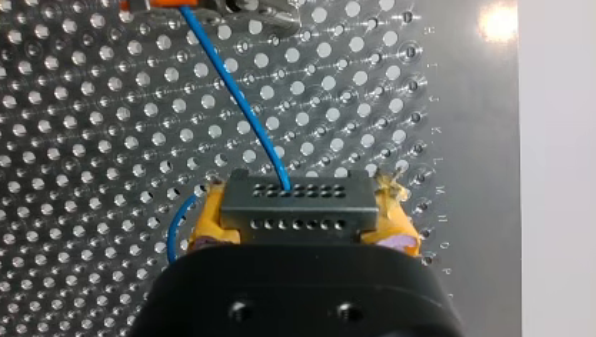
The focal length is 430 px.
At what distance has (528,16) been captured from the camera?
0.257 m

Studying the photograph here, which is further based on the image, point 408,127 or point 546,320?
point 546,320

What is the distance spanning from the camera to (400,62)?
265 millimetres

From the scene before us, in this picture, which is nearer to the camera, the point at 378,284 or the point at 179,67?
the point at 378,284

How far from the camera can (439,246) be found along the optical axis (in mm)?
297

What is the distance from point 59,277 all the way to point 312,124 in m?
0.237

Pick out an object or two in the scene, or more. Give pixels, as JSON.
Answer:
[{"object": "blue cable", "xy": [239, 99]}, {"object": "connector", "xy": [296, 190]}]

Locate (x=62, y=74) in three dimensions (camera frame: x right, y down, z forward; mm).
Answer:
(-160, -63, 292)

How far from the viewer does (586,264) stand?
300 millimetres

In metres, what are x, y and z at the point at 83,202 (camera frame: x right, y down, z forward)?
(-0.159, 0.025, 0.317)

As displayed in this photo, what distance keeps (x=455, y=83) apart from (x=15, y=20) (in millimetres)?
289

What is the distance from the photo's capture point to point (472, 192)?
0.930ft

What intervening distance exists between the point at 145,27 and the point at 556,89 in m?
0.262

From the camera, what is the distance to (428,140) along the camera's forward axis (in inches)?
10.91

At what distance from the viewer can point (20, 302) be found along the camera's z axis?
0.351 m

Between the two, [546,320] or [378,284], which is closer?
[378,284]

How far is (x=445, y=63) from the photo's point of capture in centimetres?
26.3

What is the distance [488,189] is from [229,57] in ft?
0.620
